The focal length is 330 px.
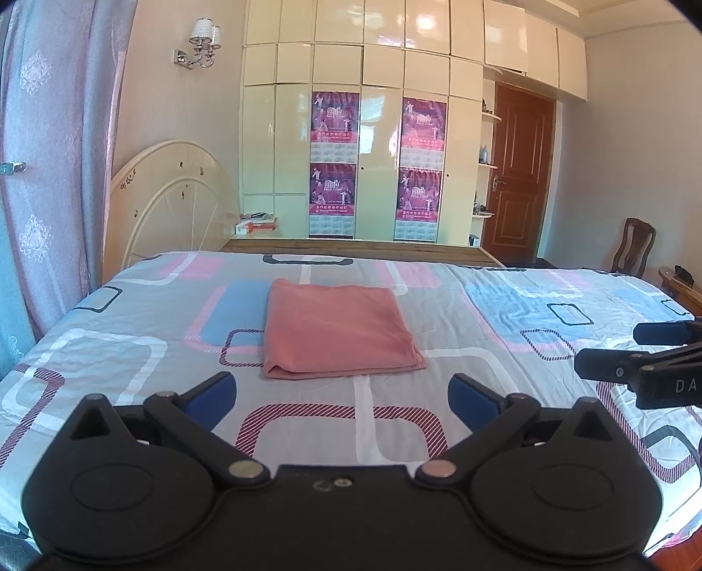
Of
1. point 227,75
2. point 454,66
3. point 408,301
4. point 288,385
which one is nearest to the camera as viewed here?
point 288,385

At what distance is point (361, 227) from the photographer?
2.77 metres

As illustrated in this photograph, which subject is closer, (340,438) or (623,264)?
(340,438)

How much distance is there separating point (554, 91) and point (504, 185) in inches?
48.63

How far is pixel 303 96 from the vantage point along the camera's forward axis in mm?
2264

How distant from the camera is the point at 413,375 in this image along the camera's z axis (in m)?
0.48

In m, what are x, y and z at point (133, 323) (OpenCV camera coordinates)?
(-0.402, 0.050, 0.532)

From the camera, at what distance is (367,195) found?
2.66 metres

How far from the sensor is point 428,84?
7.366 ft

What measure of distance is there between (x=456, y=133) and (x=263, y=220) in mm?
1807

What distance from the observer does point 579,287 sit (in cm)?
80.0

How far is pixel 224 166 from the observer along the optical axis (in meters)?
2.12

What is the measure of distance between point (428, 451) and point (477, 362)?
21.1cm

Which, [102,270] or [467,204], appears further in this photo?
[467,204]

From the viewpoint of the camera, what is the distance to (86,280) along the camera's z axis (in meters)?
0.64

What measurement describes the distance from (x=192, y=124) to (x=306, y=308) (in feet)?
5.02

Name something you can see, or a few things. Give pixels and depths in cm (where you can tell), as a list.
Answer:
- brown door [518, 176]: 302.8 cm
- patterned bedsheet [132, 352]: 46.1 cm
- cream headboard [176, 198]: 137.5 cm
- salmon-pink garment [338, 330]: 56.5 cm
- wardrobe [377, 154]: 251.8 cm
- chair [634, 246]

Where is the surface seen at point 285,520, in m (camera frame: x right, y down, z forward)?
(-0.010, 0.040, 0.048)
